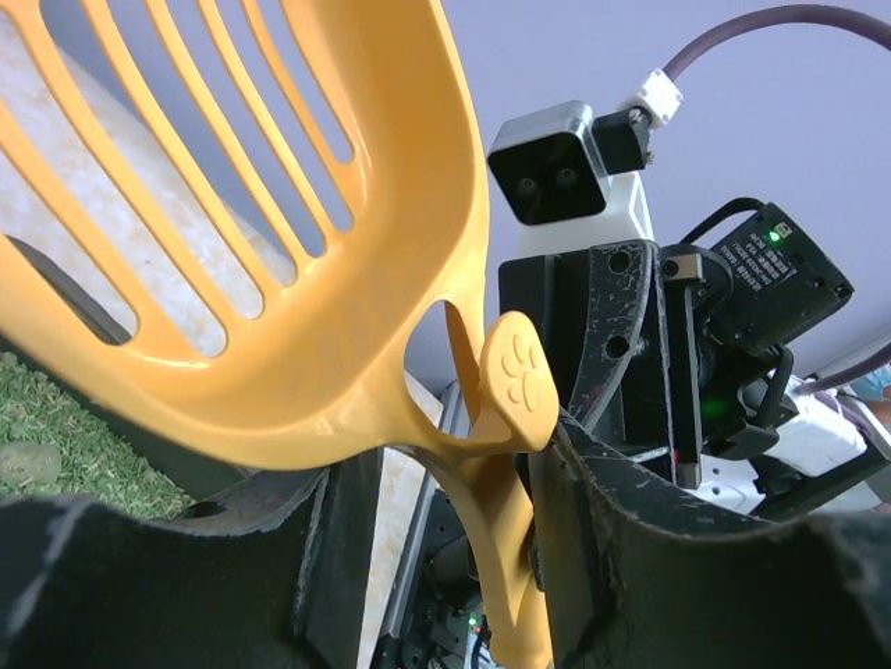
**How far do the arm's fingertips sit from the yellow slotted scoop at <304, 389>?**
The Euclidean distance from the gripper fingertips to the yellow slotted scoop at <304, 389> is 68mm.

